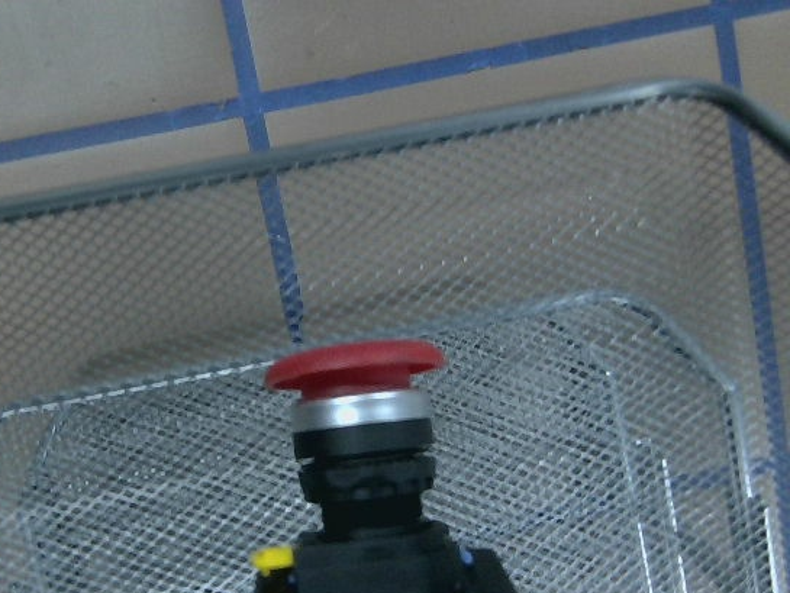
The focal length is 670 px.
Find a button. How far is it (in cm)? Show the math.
Position in the image: (355, 380)
Opposite edges: (265, 379), (442, 357)
Size in the image = √((442 − 265)² + (379 − 357)²) = 178 px
Actual size ≈ 4.4 cm
Distance from the camera = focal length × actual size / size in the image = 670 × 4.4 / 178 = 16.6 cm
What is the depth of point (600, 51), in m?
0.329
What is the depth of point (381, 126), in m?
0.328
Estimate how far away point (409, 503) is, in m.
0.150
